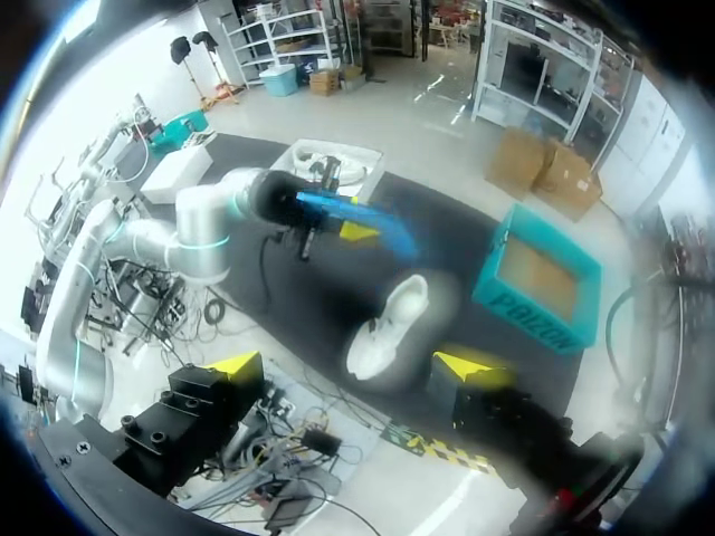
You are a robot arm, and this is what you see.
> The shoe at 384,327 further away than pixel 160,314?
No.
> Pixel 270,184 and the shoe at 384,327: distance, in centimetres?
39.5cm.
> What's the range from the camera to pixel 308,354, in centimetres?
60.4cm.
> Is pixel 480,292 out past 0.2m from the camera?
Yes.
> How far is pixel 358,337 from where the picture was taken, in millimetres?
585mm.
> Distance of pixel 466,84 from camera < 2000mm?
No.
